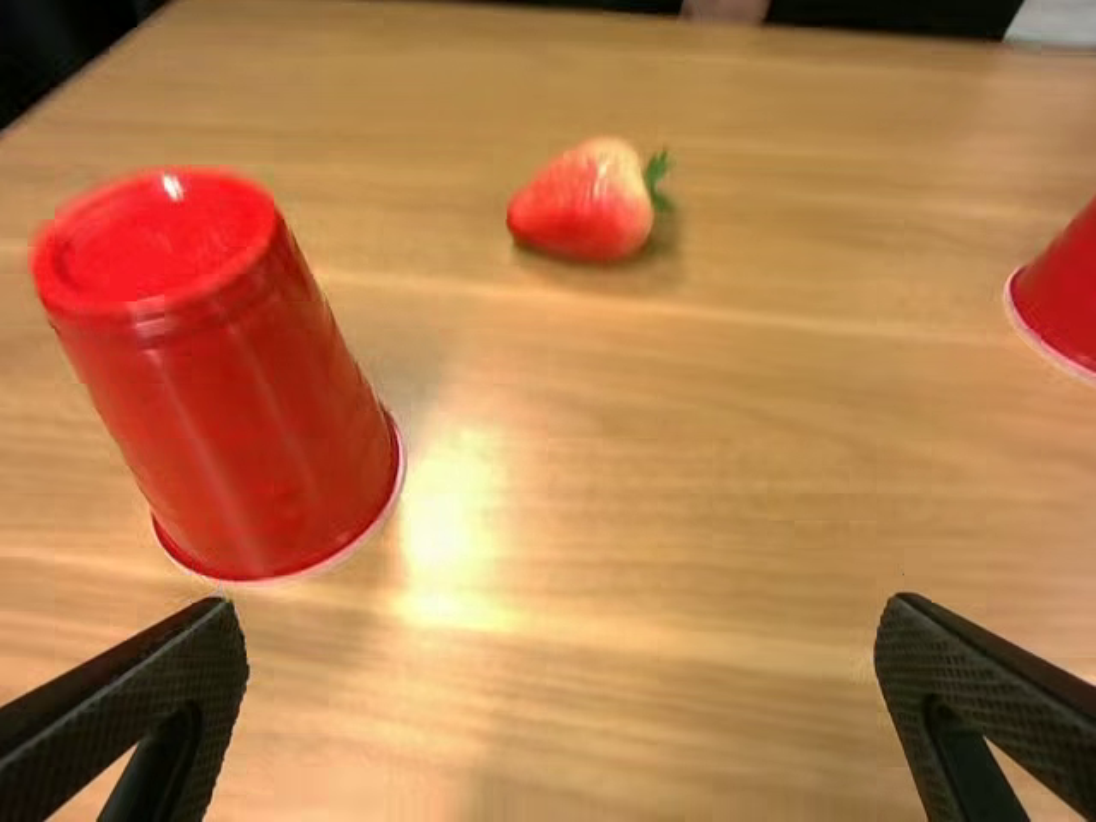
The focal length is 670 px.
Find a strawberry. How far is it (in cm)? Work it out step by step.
Pixel: (591, 201)
Edge pixels: (531, 181), (653, 215)
Size in the image = √((653 - 531)² + (215 - 181)²) = 127 px
True size ≈ 6.3 cm
Distance = focal length × true size / size in the image = 670 × 6.3 / 127 = 33.2 cm
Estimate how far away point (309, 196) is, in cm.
37.8
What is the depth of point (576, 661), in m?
0.22
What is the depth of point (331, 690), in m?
0.21
